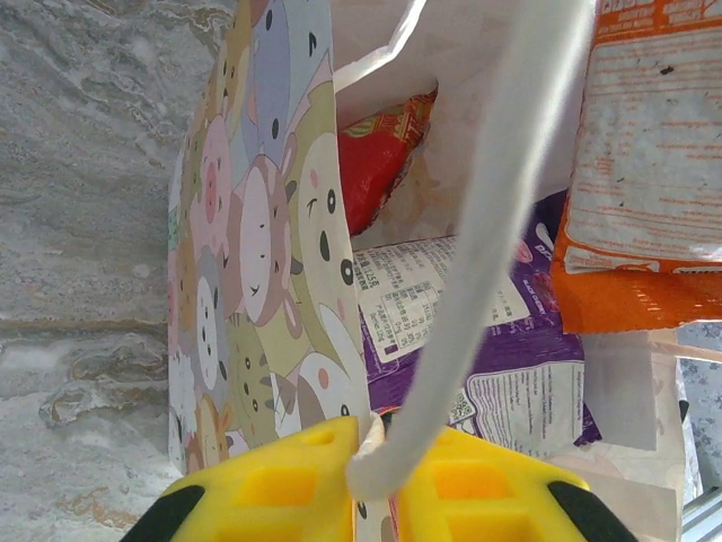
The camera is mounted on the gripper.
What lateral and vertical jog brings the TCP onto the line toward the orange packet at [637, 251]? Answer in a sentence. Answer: The end effector points straight at the orange packet at [637, 251] after shifting 3.3 inches right and 0.7 inches up.
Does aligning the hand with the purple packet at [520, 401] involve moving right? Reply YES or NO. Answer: YES
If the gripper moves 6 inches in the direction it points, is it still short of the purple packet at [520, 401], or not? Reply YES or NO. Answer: NO
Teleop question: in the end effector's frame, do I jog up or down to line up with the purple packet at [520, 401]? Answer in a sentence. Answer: To aim directly at the purple packet at [520, 401], the end effector must shift, in its own frame, down.
